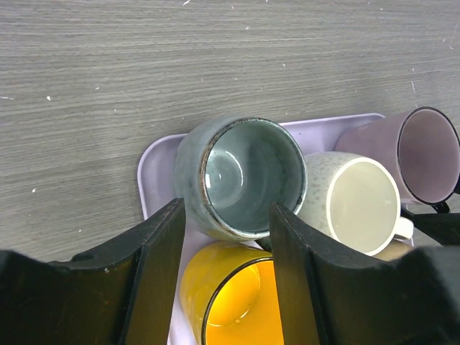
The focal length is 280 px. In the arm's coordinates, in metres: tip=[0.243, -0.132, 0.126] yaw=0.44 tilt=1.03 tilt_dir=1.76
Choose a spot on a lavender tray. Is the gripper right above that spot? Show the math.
Lavender tray: pixel (154, 172)
Where the gripper would land: (210, 204)
Offset right in the image ~ -0.023 m
Offset up in the image ~ 0.026 m
Image right, in the arm's axes = (cos(yaw), sin(yaw)) = (cos(0.44), sin(0.44)) = (0.905, 0.426)
Image up, in the arm's axes = (-sin(yaw), cos(yaw)) = (-0.426, 0.905)
Move = offset right * image right + offset up * image up = -0.023 * (0.905, 0.426) + 0.026 * (-0.426, 0.905) = (-0.032, 0.014) m
New position = tip + move = (0.243, -0.132) + (-0.032, 0.014) = (0.211, -0.118) m
Distance to move = sqrt((-0.032)**2 + 0.014**2) = 0.035 m
Lined up (within 0.02 m)? 0.035 >= 0.02, so no
